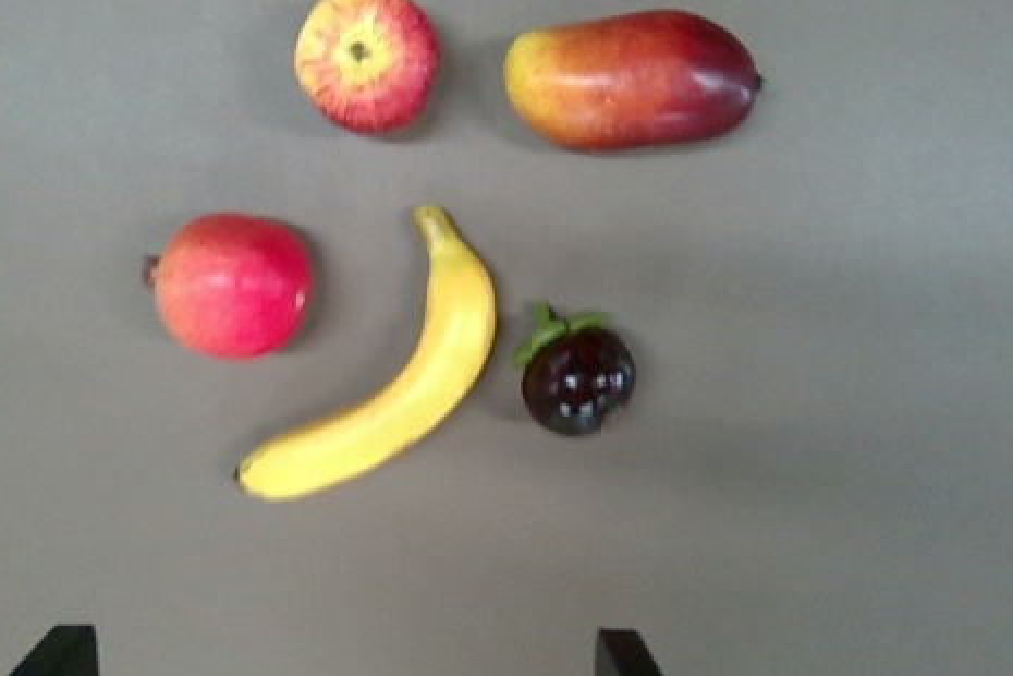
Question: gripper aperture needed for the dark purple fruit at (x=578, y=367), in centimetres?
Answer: That'd be about 5.9 cm.

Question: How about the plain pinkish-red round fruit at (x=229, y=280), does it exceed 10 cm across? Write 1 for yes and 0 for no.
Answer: 0

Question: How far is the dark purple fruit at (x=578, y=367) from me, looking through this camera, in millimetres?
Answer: Roughly 431 mm.

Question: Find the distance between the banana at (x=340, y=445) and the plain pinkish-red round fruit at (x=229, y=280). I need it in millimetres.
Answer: ~112 mm

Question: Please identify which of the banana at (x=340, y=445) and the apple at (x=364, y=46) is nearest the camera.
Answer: It's the apple.

